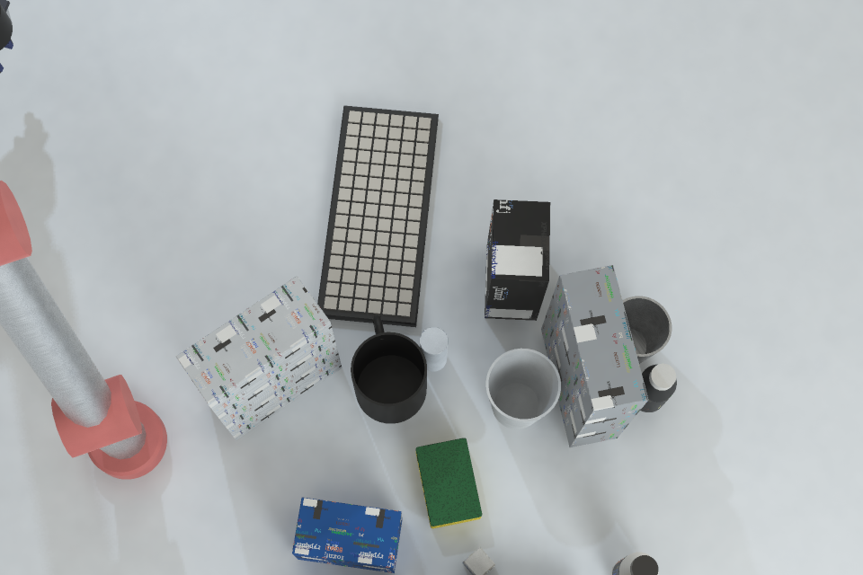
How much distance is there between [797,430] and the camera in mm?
1521

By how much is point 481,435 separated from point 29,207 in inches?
26.54

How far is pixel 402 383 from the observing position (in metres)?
1.532

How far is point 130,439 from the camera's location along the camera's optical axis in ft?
4.653

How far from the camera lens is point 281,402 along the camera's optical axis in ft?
4.903

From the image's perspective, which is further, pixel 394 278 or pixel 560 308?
pixel 394 278

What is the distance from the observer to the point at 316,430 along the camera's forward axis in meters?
1.517

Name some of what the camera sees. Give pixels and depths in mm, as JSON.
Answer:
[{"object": "cylinder", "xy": [434, 348], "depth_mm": 1462}]

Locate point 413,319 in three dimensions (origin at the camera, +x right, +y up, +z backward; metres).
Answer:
(-0.024, -0.041, -1.548)

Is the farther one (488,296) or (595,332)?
(488,296)

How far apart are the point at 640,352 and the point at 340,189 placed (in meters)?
0.448

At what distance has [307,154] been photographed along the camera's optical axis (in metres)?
1.633

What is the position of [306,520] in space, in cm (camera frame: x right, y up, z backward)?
(-14.5, -27.2, -140.6)

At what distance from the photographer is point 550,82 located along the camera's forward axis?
167.0 cm

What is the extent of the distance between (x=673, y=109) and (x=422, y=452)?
1.946 ft

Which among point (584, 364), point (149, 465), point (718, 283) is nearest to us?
point (584, 364)

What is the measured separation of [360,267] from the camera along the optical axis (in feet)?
5.139

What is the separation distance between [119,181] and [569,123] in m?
0.616
